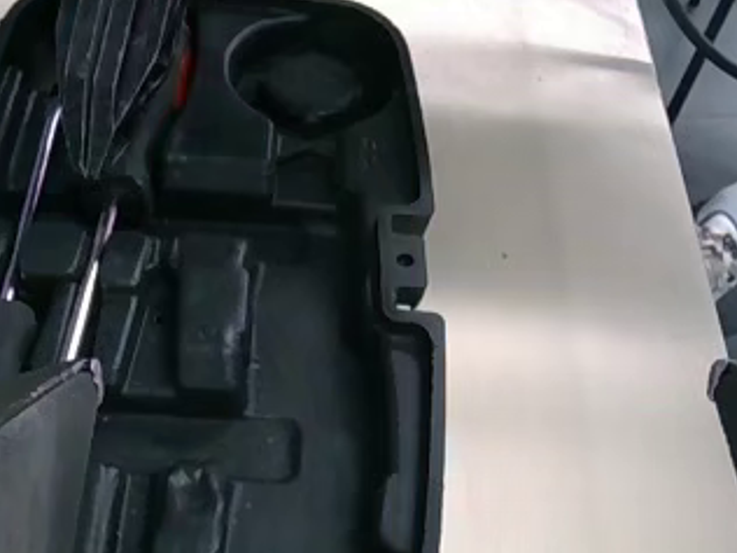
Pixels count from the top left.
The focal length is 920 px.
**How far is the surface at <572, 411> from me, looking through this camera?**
27.1 cm

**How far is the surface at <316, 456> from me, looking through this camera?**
23.4 cm

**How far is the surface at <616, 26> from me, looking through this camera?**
39.9 cm

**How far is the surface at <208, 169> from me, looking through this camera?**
28.5 cm

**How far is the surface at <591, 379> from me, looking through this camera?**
28.0 cm

